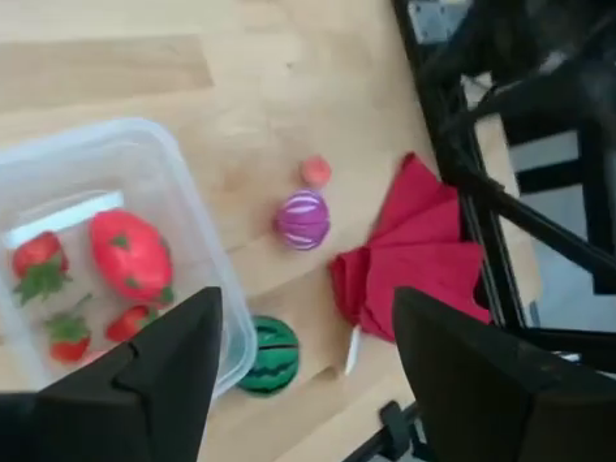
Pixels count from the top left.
(1) Determine whether point (479, 432) is located at a distance greater than 1 inch from the camera.
Solution: yes
(2) Report the depth value at point (365, 293). (Unit: inches) Leave out the unit.
Solution: 15.5
(3) depth of point (117, 299)
(Unit: inches) Leave out the unit.
Solution: 11.6
(4) Distance of point (98, 316) from the lens (inches)? Leave out the unit.
Solution: 11.3
(5) Depth estimate for point (44, 78), please. (Unit: inches) Leave out the unit.
Solution: 11.2
(6) Distance, point (365, 293) to point (479, 432) (inches)? Leave out the unit.
Solution: 12.8
